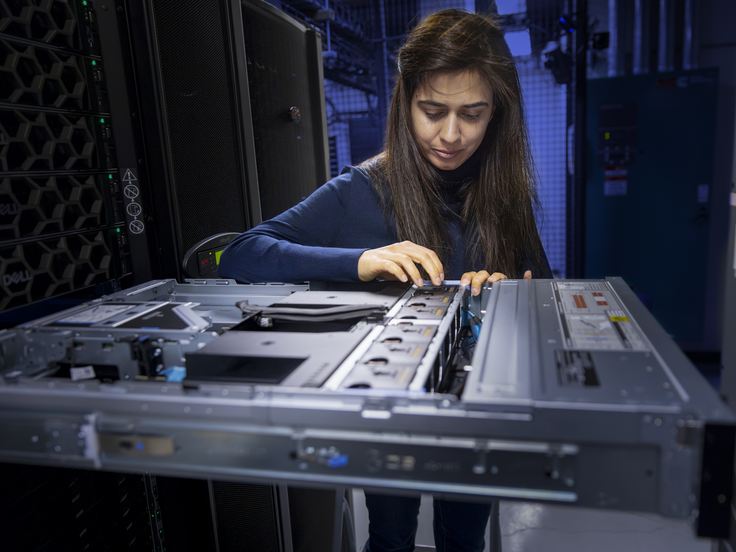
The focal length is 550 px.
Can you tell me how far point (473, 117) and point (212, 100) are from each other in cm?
70

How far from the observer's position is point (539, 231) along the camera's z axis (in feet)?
5.18

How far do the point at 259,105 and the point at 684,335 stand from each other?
10.4ft

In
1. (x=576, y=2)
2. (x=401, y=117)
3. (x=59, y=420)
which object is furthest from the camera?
(x=576, y=2)

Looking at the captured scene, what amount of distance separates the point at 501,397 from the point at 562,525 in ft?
5.62

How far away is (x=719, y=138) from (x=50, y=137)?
11.9ft

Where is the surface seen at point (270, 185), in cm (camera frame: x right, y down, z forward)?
(-32, -30, 180)

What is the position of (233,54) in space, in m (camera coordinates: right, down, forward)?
(-0.38, -0.63, 1.57)

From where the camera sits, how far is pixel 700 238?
338cm

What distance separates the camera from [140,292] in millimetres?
1076

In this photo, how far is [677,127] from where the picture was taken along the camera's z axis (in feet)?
10.7

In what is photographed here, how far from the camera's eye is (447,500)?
50.6 inches

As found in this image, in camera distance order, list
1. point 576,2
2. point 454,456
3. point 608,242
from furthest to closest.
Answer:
point 608,242, point 576,2, point 454,456

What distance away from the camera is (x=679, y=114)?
3261mm

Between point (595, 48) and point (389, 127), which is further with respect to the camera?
point (595, 48)

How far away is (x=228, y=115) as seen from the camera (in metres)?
1.56

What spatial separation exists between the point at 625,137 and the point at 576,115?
18.6 inches

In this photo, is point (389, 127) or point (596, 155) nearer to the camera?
point (389, 127)

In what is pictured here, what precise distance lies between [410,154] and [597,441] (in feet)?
3.46

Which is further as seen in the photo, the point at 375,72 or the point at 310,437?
the point at 375,72

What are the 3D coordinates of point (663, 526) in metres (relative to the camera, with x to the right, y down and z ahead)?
(1.06, 0.90, 1.92)

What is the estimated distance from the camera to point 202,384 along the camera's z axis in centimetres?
65

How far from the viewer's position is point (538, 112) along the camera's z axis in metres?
3.91
